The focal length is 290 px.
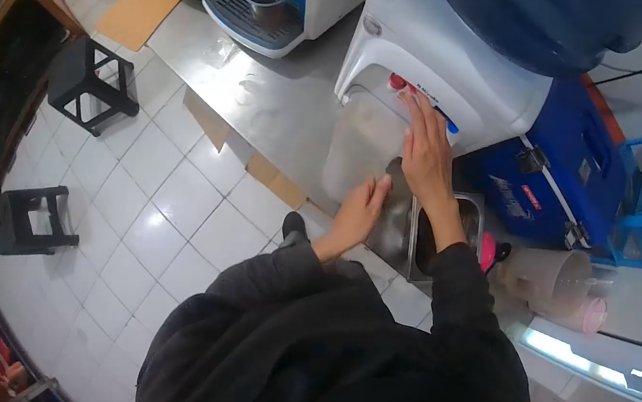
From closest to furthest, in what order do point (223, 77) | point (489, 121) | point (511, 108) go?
point (511, 108)
point (489, 121)
point (223, 77)

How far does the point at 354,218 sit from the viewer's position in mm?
391

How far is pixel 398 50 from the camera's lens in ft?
1.084

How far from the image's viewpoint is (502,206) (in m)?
0.564

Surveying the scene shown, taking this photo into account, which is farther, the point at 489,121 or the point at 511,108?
the point at 489,121

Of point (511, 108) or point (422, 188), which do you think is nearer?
point (511, 108)

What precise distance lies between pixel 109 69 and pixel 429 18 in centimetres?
176.2

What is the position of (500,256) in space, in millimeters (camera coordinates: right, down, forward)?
(432, 145, 611)

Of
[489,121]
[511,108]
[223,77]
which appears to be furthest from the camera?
[223,77]

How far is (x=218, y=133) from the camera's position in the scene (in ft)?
3.413

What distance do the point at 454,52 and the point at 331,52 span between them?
1.214 ft

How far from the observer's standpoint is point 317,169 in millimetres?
600

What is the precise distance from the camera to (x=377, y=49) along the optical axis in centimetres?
35.3

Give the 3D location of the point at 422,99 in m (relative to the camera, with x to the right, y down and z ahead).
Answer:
(0.136, -0.134, 0.360)

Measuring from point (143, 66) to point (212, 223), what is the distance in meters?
0.973

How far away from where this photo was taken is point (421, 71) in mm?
332

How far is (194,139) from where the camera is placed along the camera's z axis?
1.340 meters

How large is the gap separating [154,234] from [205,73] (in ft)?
3.458

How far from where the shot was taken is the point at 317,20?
0.474 meters

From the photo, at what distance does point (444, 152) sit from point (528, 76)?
16.2 cm

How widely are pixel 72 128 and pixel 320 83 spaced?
1.665m

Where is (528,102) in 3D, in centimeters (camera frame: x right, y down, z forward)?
(26.5, -12.0, 29.0)
